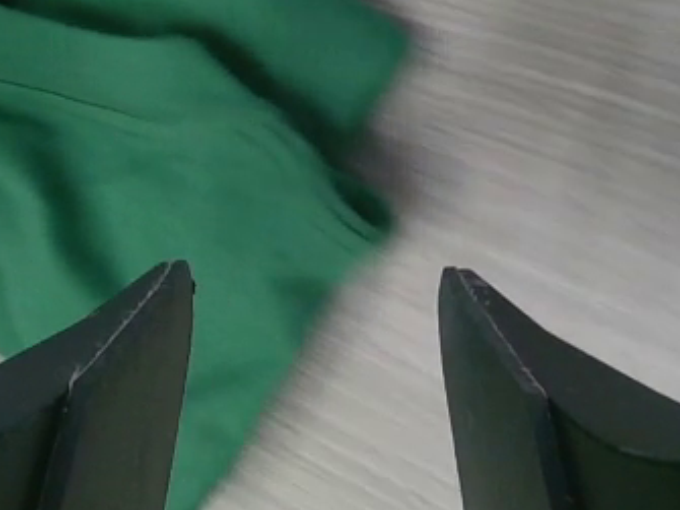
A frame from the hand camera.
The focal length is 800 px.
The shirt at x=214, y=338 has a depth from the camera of 24.4 cm.
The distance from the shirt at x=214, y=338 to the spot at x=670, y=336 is 12.9 cm.
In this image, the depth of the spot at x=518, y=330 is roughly 10.8 cm.
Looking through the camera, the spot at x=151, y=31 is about 23.3 cm away.
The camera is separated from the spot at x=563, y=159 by 21.3 cm.
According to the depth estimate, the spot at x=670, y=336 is 21.4 cm from the camera.
